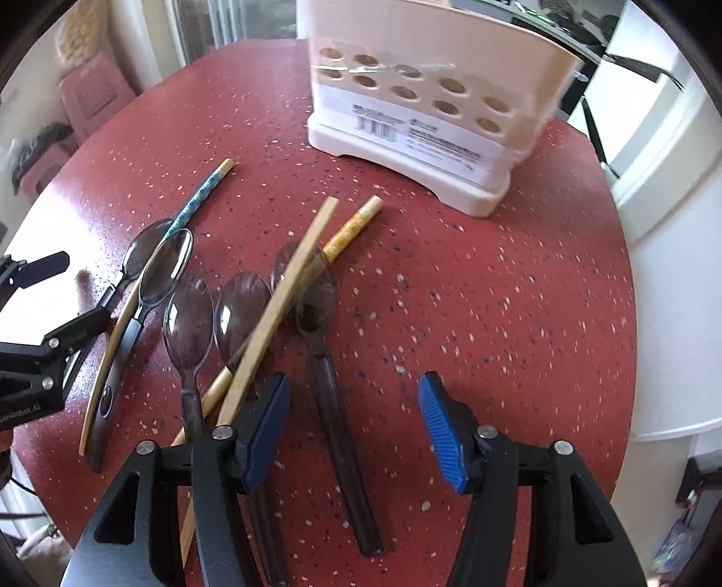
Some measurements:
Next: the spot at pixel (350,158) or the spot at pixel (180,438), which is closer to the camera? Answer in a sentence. Weighing the spot at pixel (350,158) against the spot at pixel (180,438) for camera distance, the nearer is the spot at pixel (180,438).
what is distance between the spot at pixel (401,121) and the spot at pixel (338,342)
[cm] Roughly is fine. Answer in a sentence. The segment joining the spot at pixel (401,121) and the spot at pixel (338,342) has a length of 13cm.
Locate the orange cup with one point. I can't tell, because I don't see any orange cup.
